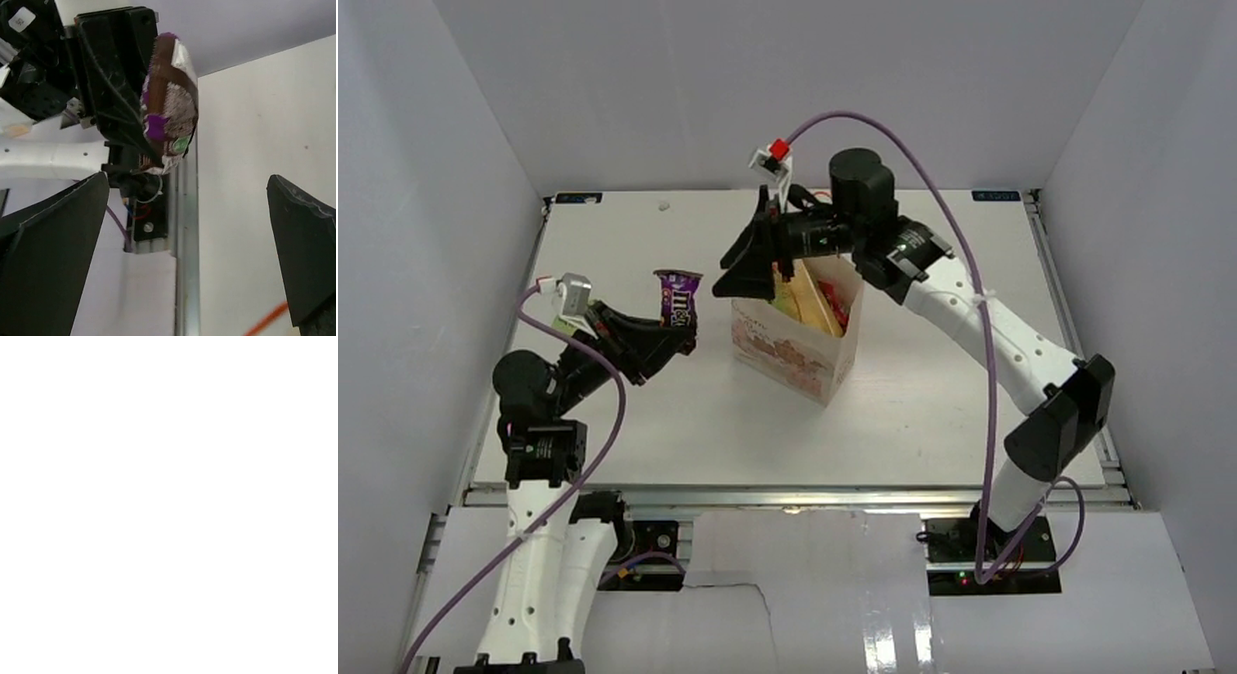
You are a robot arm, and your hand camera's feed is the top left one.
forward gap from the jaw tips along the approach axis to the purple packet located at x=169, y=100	5.6 cm
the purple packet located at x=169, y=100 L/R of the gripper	left
